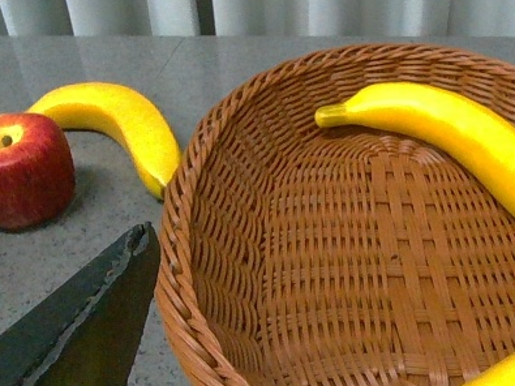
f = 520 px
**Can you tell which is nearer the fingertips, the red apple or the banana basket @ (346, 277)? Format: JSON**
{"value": "banana basket"}

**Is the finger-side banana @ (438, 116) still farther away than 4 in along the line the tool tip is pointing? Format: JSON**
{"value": true}

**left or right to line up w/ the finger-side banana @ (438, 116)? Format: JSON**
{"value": "right"}

